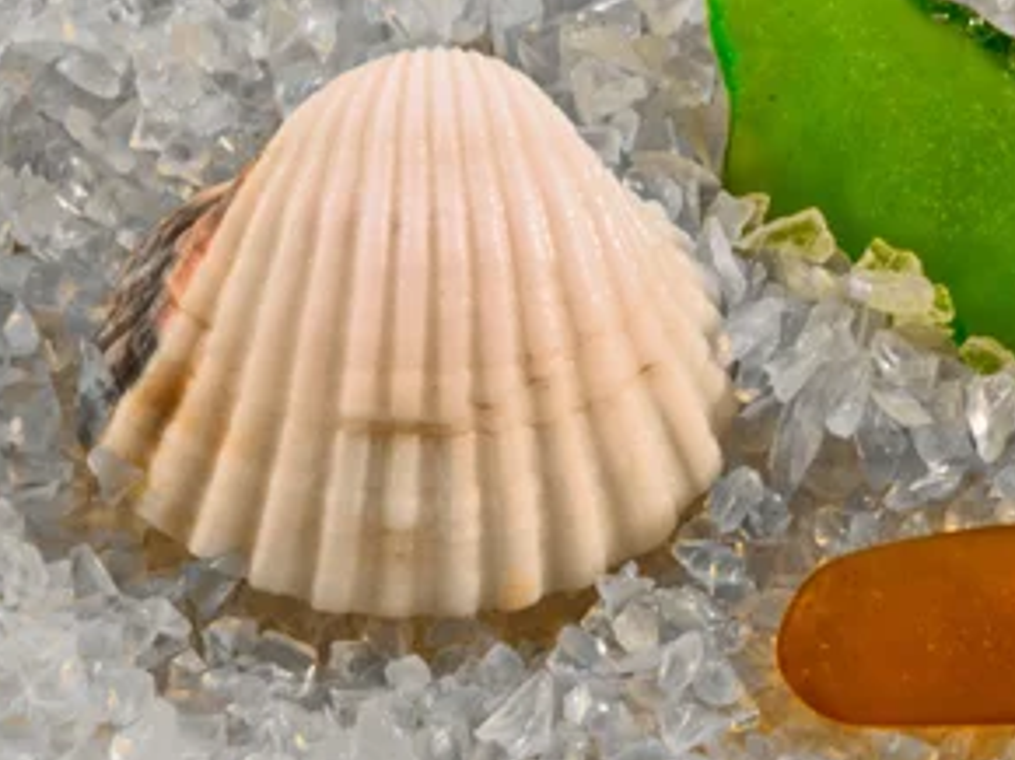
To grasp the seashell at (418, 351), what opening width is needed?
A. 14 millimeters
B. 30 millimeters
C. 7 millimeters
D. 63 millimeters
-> B
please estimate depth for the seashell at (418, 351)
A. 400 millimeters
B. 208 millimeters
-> B
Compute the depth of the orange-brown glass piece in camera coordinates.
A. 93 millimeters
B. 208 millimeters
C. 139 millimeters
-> B
